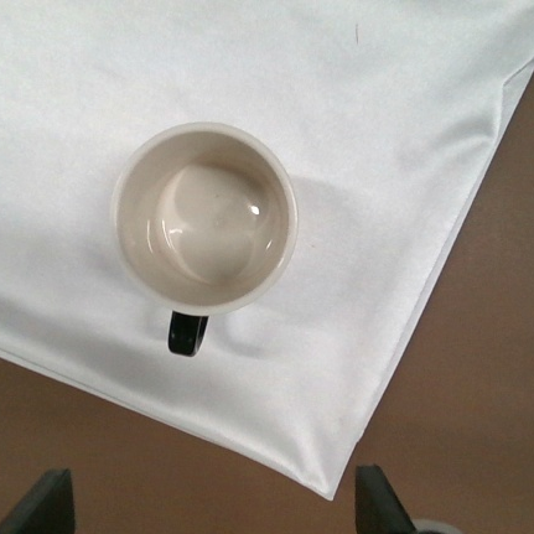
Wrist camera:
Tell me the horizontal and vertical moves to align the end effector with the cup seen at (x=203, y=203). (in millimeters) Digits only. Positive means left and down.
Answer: (16, -105)
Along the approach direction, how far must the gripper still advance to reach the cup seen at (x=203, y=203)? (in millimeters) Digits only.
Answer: 170
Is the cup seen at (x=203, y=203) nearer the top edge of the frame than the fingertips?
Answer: yes
